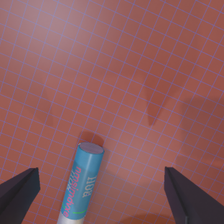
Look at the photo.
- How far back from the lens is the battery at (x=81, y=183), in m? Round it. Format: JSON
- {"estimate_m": 0.14}
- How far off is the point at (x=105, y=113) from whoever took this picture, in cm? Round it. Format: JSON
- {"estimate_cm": 15}
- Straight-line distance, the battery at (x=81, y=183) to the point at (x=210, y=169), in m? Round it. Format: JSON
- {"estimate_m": 0.09}
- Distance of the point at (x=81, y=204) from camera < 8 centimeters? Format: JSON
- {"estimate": false}
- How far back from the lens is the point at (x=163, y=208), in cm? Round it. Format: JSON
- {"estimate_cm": 16}
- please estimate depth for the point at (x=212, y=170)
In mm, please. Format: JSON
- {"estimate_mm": 155}
